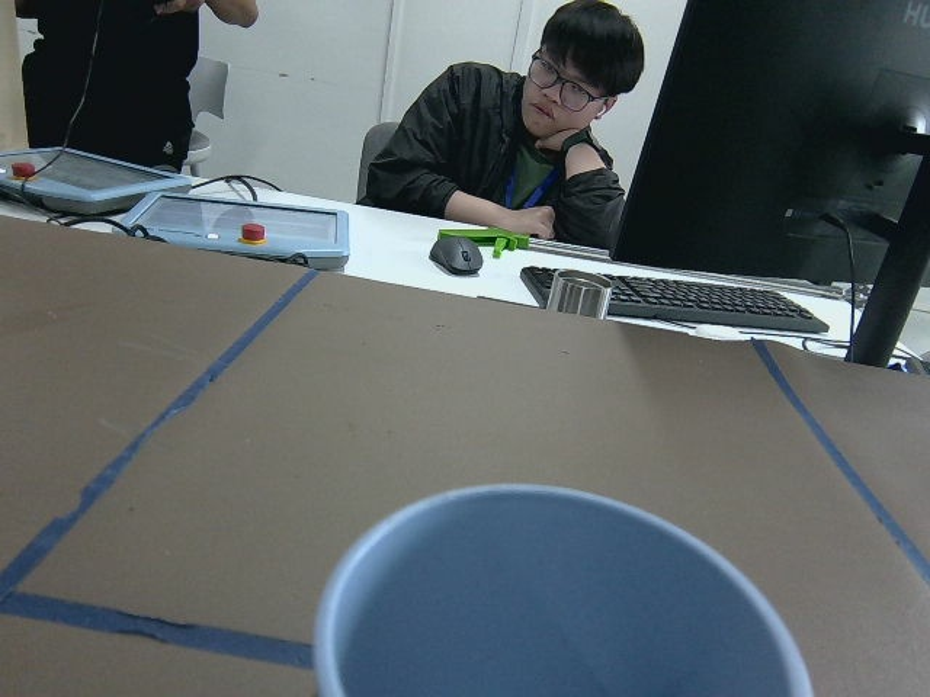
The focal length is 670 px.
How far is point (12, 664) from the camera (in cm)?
21.9
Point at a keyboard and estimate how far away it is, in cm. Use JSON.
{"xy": [650, 298], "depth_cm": 95.9}
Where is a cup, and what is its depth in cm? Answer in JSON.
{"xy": [579, 291], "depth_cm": 63.1}
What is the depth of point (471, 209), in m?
1.28
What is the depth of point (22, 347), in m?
0.41
